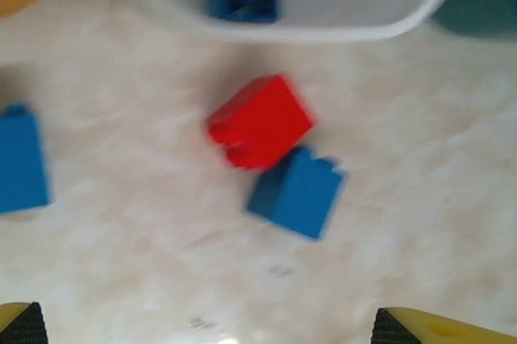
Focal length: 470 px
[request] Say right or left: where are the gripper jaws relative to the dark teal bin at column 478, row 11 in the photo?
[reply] Left
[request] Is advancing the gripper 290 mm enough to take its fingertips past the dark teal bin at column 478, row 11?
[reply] Yep
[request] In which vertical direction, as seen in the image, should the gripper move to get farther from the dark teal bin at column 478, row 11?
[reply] Down
